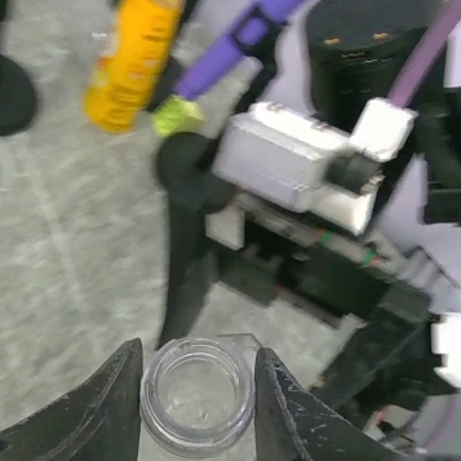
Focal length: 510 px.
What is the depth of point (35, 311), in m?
0.483
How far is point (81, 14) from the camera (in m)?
0.645
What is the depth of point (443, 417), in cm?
67.9
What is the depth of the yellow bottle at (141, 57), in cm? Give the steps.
Actual size ~ 5.9 cm
Edges: (110, 45), (163, 66)
Apparent size = sqrt((163 - 110)**2 + (66 - 45)**2) = 57 px
Depth = focal length * actual size / apparent size = 510 * 5.9 / 57 = 52.8 cm
